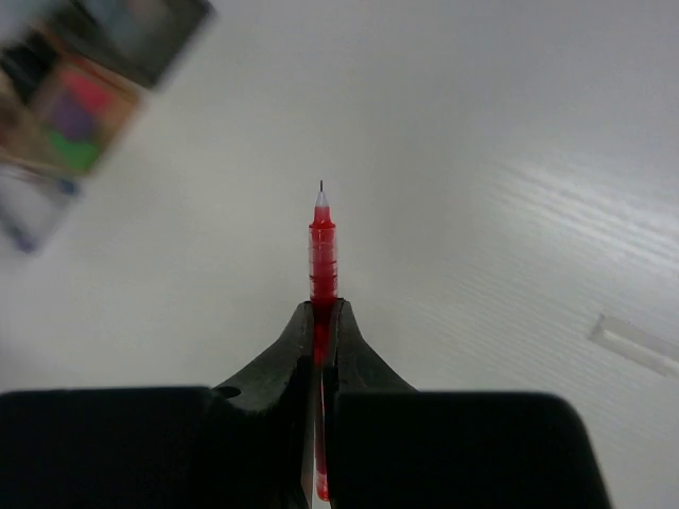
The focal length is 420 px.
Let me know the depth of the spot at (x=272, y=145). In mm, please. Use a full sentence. The spot at (x=272, y=145) sits 273 mm from the camera.
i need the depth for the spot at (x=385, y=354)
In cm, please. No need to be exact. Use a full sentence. The range from the camera to the spot at (x=385, y=354) is 25 cm.
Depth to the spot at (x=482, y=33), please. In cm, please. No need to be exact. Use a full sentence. The distance from the camera to the spot at (x=482, y=33) is 24 cm.
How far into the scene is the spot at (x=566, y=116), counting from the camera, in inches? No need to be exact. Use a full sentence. The camera is separated from the spot at (x=566, y=116) by 9 in.
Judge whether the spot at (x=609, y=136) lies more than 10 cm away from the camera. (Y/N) Y
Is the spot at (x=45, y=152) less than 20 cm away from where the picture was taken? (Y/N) N
